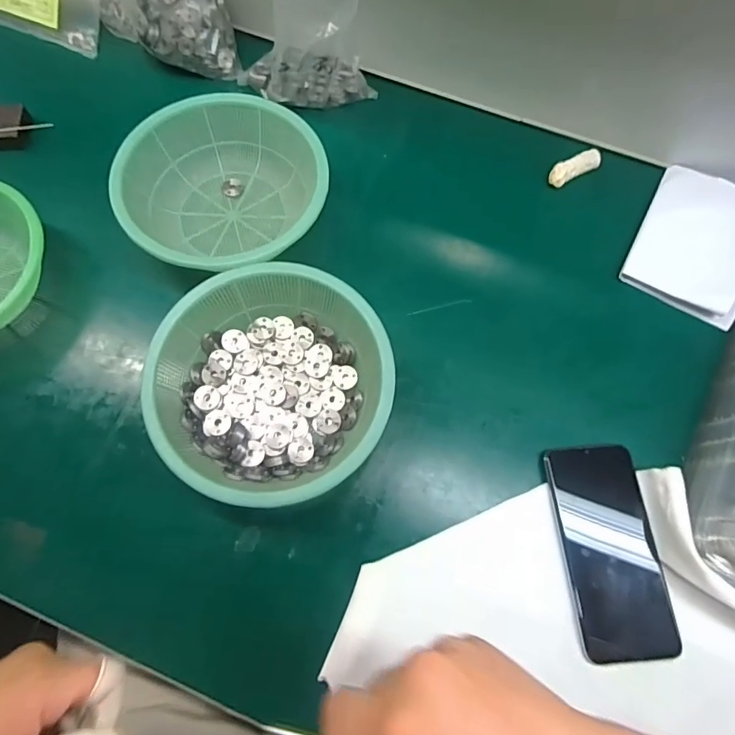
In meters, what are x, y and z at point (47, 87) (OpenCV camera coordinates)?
(-0.385, -0.337, 0.535)

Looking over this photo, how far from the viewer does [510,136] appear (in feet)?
1.70

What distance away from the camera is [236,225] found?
1.525ft

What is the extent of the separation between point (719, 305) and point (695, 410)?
0.10 m

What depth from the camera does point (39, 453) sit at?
399 millimetres

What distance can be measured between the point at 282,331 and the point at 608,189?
37.5 cm

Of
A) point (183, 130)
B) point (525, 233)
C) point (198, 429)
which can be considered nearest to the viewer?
point (198, 429)

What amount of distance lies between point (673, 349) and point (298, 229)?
36.8 centimetres

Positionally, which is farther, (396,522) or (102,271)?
(102,271)

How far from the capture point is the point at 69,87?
1.764 feet

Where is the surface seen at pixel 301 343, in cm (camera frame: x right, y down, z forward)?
(-6.0, -2.3, 42.1)

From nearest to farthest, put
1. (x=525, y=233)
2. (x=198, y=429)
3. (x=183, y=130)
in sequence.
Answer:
1. (x=198, y=429)
2. (x=183, y=130)
3. (x=525, y=233)

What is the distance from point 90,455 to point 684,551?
47.0 centimetres

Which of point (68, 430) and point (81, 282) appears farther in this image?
point (81, 282)

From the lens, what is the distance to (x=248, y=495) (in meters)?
0.34

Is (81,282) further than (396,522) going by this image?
Yes

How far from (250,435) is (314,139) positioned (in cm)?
27.5

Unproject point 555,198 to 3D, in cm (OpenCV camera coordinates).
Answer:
(19.7, -18.1, 50.9)

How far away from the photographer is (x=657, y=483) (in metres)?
0.39

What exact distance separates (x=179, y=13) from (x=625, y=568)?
661 mm

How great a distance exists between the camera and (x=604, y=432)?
0.42 m

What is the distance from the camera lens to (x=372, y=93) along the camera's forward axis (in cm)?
53.3

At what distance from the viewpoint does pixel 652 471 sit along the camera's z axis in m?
0.40
